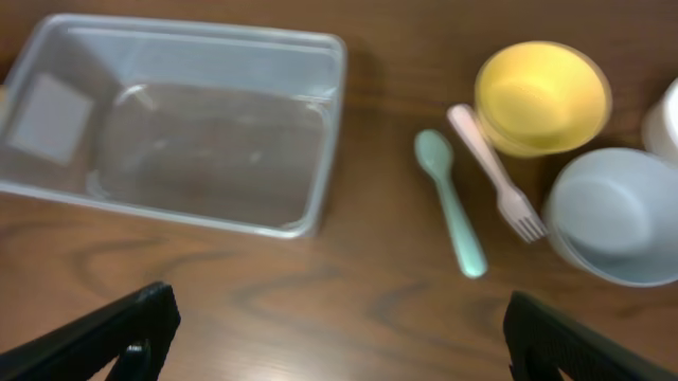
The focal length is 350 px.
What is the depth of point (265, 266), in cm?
35.4
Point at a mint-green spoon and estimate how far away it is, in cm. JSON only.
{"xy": [431, 146], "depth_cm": 36.8}
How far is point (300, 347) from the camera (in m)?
0.330
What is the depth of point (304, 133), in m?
0.389
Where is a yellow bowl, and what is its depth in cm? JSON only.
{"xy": [542, 86], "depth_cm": 37.2}
